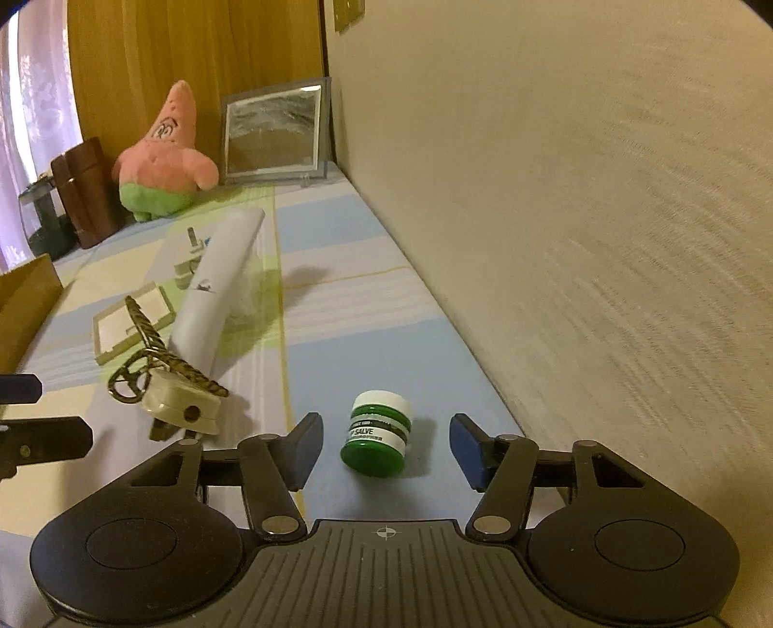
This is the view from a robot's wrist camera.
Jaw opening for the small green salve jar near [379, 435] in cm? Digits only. 3
